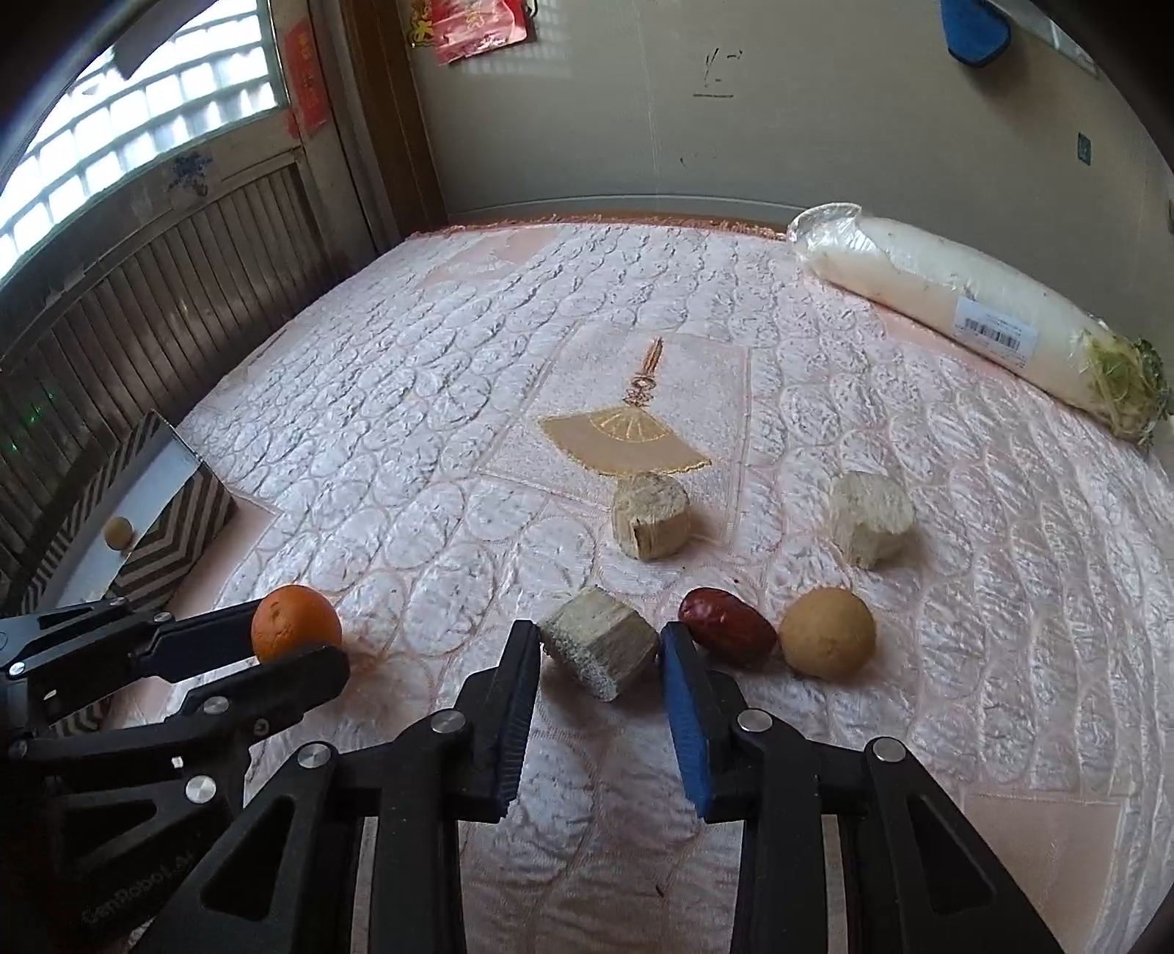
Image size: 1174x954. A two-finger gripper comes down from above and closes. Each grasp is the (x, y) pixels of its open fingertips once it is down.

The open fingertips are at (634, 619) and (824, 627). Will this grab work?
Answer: No

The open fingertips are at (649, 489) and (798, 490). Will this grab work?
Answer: No

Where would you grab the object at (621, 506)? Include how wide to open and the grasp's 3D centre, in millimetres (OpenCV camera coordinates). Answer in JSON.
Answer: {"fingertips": [[584, 520], [721, 519]], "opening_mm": 48, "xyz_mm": [22, -1, 154]}

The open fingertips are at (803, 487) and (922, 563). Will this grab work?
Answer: Yes

